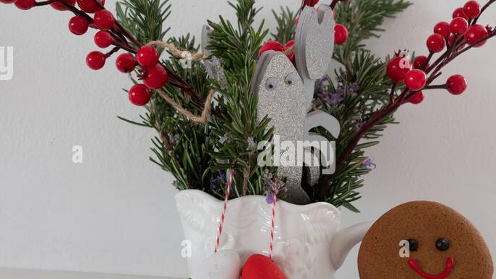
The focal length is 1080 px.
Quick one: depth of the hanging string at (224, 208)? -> 57.2 cm.
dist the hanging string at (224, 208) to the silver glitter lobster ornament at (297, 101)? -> 6.8 cm.
